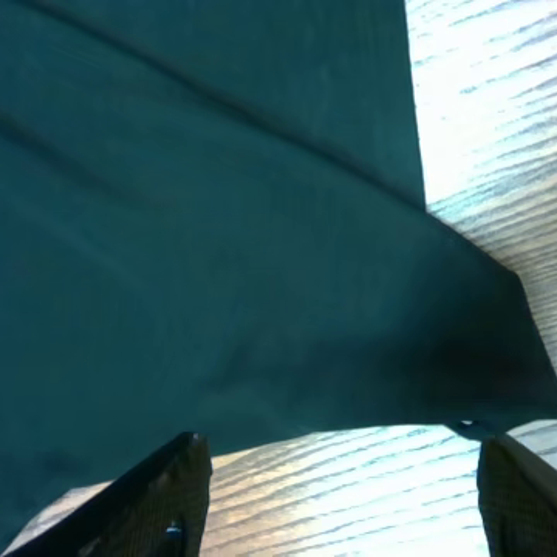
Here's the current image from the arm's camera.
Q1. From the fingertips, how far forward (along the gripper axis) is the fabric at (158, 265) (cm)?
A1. roughly 16.9 cm

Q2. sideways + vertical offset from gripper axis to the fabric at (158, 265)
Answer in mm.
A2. left by 97 mm, down by 33 mm

